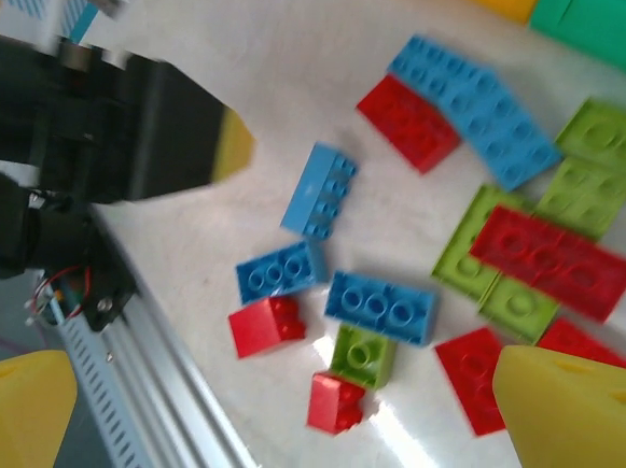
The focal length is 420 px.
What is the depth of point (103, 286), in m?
0.421
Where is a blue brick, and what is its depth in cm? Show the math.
Position in the image: (400, 312)
Opposite edges: (329, 296), (433, 320)
Size in the image = sqrt((433 - 329)**2 + (320 - 296)**2) = 107 px
Physical size ~ 6.4 cm
Depth = focal length * physical size / size in the image = 420 * 6.4 / 107 = 25.1 cm
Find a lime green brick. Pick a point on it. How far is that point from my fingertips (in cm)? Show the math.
Where the fingertips would meet: at (282, 370), depth ~ 9.3 cm
Lime green brick: at (363, 354), depth ~ 26.1 cm
Forward = object depth - fingertip depth = 26.1 - 9.3 = 16.8 cm
Right of the fingertips ~ 5.3 cm
Down from the fingertips ~ 5.3 cm
Total distance = sqrt(forward**2 + right**2 + down**2) = sqrt(16.8**2 + 5.3**2 + 5.3**2) = 18.4 cm
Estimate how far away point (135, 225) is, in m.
0.427
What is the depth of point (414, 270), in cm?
27.0
